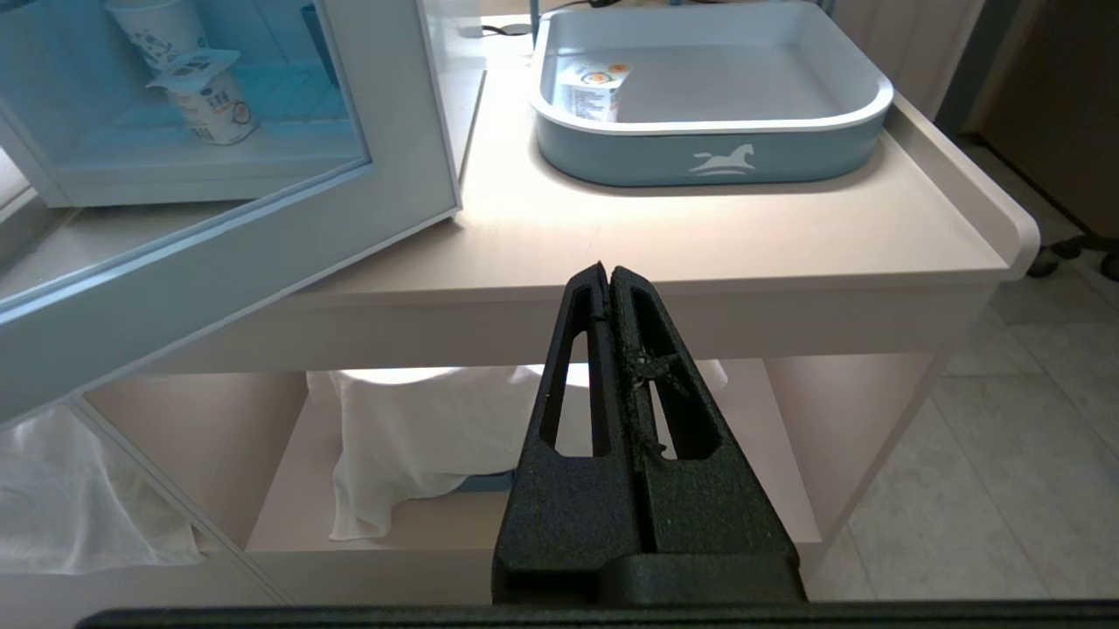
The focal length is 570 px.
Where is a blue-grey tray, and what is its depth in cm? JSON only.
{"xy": [707, 158], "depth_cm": 50.2}
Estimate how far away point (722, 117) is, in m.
0.62
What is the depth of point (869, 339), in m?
0.48
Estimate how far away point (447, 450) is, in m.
0.76
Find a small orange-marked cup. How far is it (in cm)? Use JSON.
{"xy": [597, 91], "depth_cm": 54.0}
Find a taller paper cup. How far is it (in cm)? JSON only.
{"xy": [158, 31], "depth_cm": 53.3}
